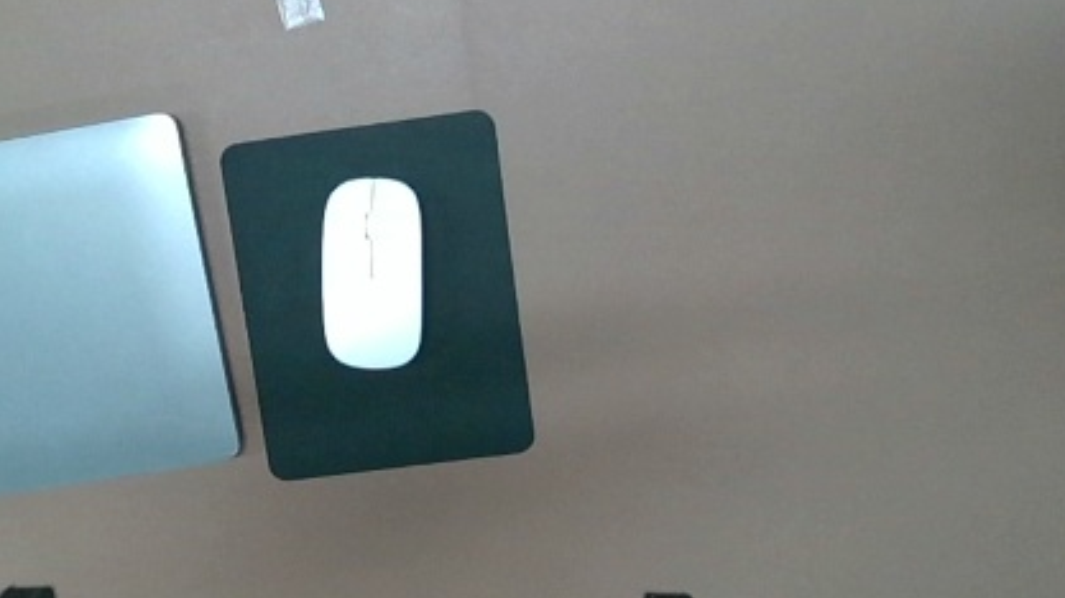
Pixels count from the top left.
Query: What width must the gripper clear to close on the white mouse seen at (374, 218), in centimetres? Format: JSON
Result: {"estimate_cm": 5.7}
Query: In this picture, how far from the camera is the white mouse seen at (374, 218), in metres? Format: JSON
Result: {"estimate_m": 0.579}
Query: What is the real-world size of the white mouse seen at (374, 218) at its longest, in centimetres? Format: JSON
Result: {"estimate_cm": 11.3}
